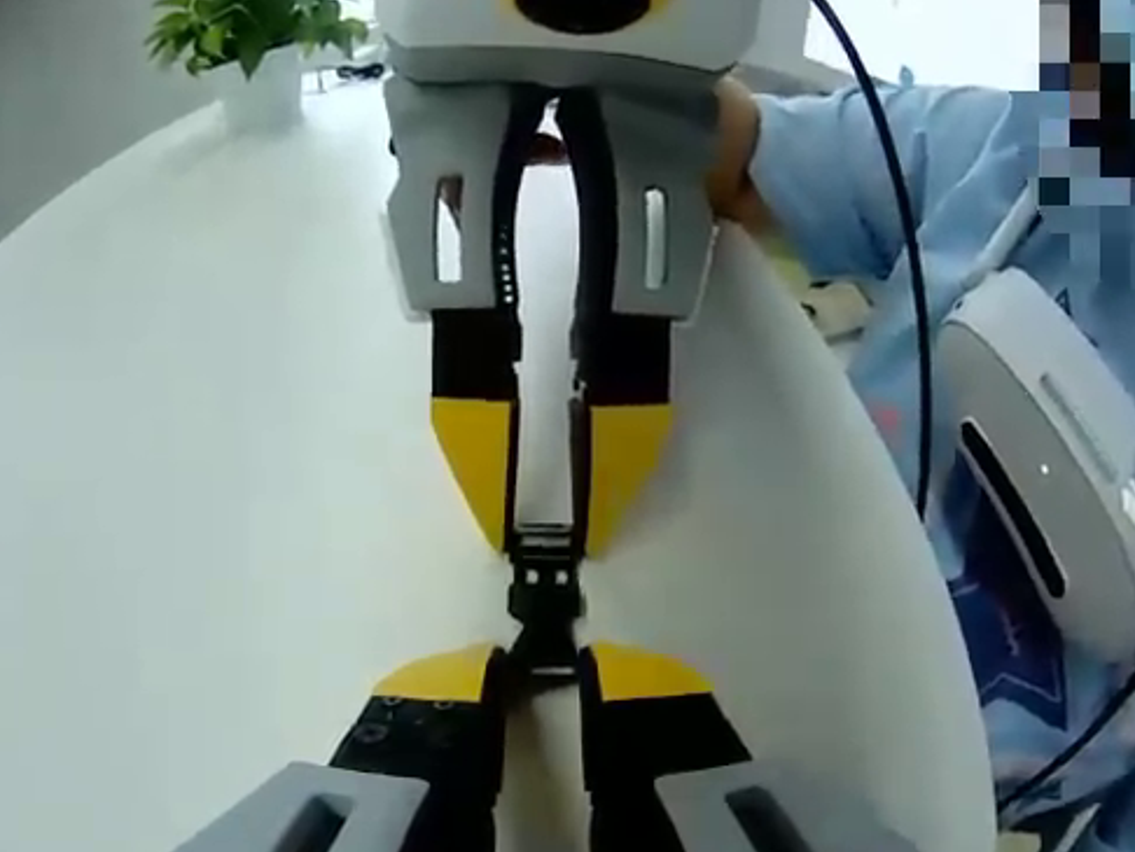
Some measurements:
First claim: the black buckle is nearer the camera than the potted plant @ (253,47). Second claim: the potted plant is nearer the camera than the black buckle. Which is true, the second claim or the first claim?
the first claim

Suppose the robot spins its wrist half a turn around the camera's viewing axis. Would the potted plant then appear right or left of the black buckle?
right

In top-left-origin pixel coordinates, would checking whether the y of the potted plant is below the y of the black buckle numerically return true?
yes

Suppose the black buckle and the potted plant trade spots. Would the black buckle then be the one farther right in the image?
no

Which side of the photo, bottom or top, should a crop start from so that the black buckle disappears before the potted plant?
bottom

Suppose a cable pulls the black buckle and the potted plant toward the lens at the same speed. Does the potted plant arrive first?
no

